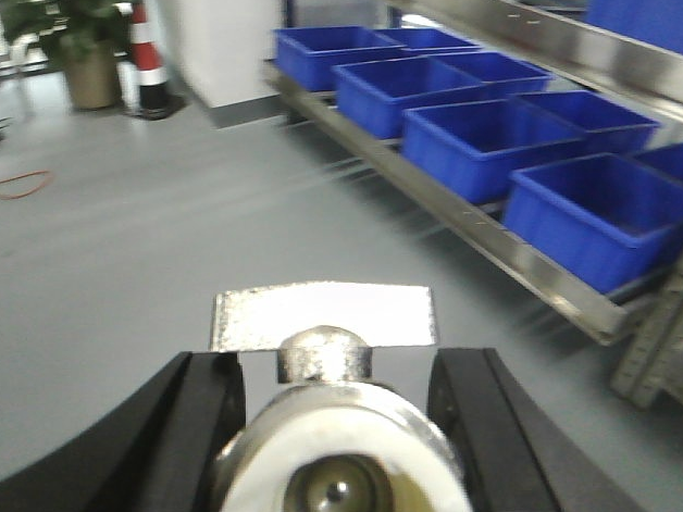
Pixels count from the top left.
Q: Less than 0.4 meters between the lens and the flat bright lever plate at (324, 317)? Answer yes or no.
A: Yes.
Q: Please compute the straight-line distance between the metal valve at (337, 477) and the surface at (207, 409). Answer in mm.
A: 29 millimeters.
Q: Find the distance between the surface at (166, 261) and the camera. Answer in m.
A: 1.821 meters.
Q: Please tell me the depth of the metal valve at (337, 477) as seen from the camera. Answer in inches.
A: 3.8 inches.
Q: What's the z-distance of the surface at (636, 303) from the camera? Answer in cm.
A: 124.7 centimeters.
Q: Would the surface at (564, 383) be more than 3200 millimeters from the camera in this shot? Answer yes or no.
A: No.
